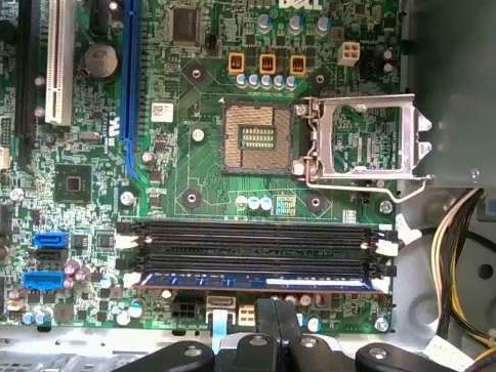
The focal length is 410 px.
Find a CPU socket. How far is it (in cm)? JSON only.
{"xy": [251, 136], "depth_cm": 24.5}
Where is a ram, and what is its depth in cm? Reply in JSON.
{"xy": [255, 283], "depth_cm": 22.8}
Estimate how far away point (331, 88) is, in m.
0.247
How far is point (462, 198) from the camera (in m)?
0.237
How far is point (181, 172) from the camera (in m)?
0.246
